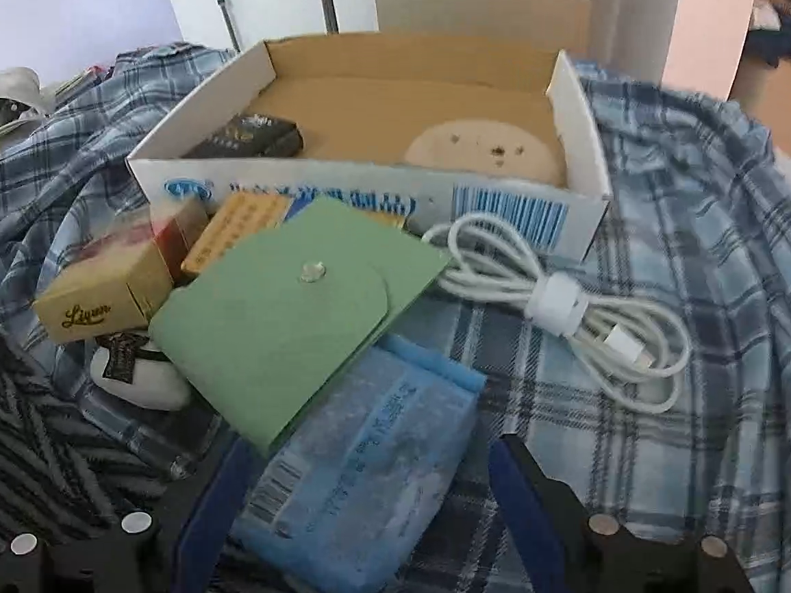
How about the pale blue tissue packet at 338,510, does it exceed 0.7 inches across? Answer in JSON.
Answer: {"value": true}
What's the depth to the pale blue tissue packet at 338,510? (in inches) A rough figure will do. Answer in JSON.
Answer: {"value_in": 4}
